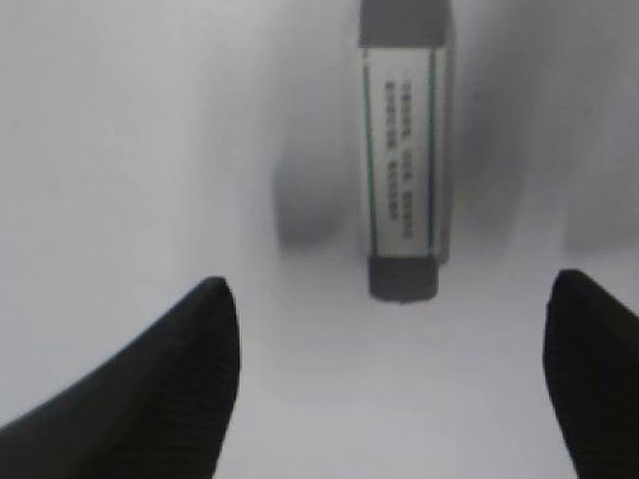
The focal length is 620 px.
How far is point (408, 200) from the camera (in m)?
0.125
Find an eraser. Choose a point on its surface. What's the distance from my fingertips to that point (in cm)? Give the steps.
Where the fingertips would meet: pixel (394, 322), depth ≈ 12.1 cm
Eraser: pixel (405, 31), depth ≈ 11.0 cm
Ahead = object depth - fingertip depth = 11.0 - 12.1 = -1.1 cm
Right of the fingertips ≈ 0.2 cm
Down from the fingertips ≈ -5.4 cm
Straight-line distance = sqrt(ahead^2 + right^2 + down^2) = sqrt((-1.1)^2 + 0.2^2 + (-5.4)^2) = 5.5 cm
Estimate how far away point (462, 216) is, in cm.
13.7
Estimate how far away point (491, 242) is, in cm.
14.1
